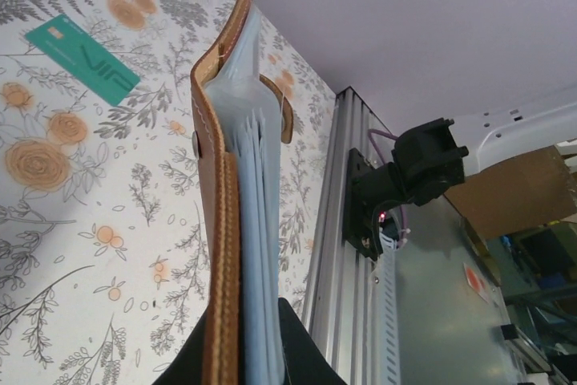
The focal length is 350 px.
Which way, left or right in the image, would the teal-green credit card @ [59, 38] be shoved if the leather @ [224, 302] were pushed straight into it?
Answer: Left.
Which way should the teal-green credit card @ [59, 38] be pushed to move it toward the nearest side edge of the photo, right or left?
Answer: Left.
Taking image rows numbered from the top, is the row of the teal-green credit card @ [59, 38] minus the row of the leather @ [224, 302] negative or positive?
Answer: Negative.
For a time-of-flight sensor at the lens, would the leather @ [224, 302] or the teal-green credit card @ [59, 38] return its echo later? Answer the teal-green credit card @ [59, 38] or the leather @ [224, 302].
Answer: The teal-green credit card.
